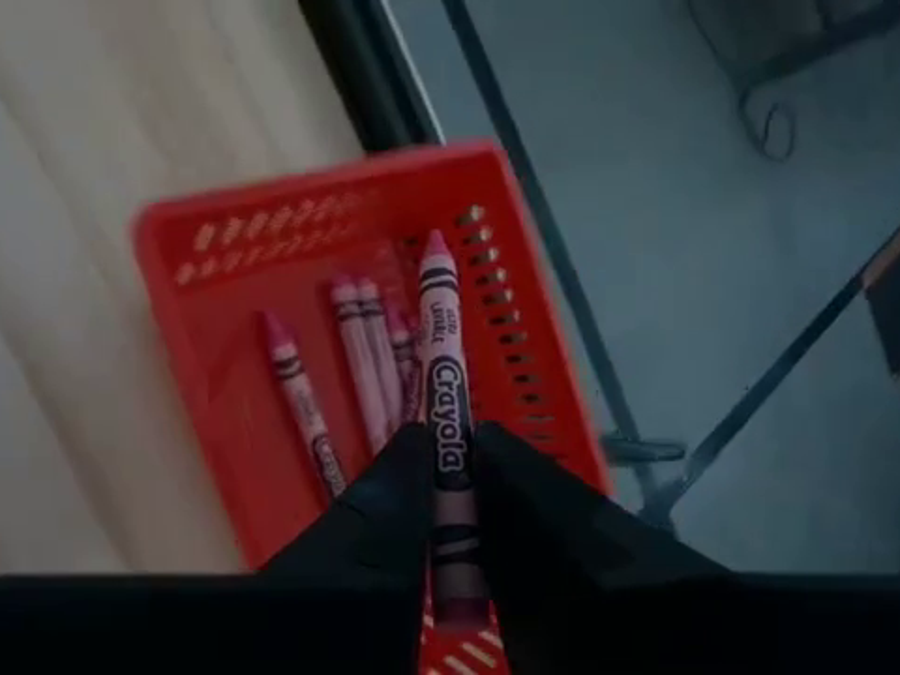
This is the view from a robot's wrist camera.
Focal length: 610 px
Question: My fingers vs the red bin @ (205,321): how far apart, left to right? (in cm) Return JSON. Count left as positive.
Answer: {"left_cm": 7.1}

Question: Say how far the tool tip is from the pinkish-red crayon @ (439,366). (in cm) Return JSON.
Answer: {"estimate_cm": 1.4}

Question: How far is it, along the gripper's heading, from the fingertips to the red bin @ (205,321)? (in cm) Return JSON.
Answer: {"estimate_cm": 8.7}

